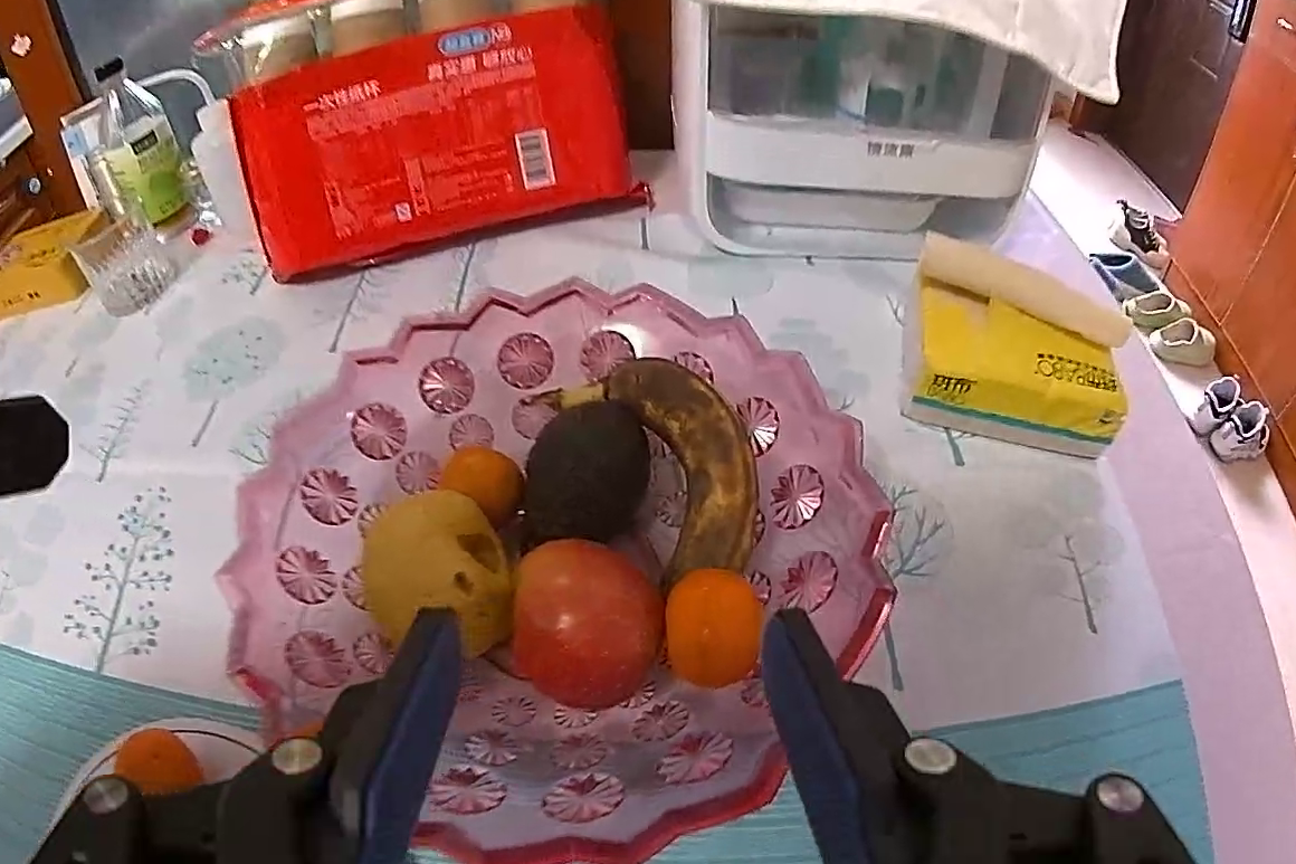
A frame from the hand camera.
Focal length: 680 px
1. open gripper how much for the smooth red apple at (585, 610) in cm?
About 5.5 cm.
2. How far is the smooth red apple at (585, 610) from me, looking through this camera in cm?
About 24.2 cm.
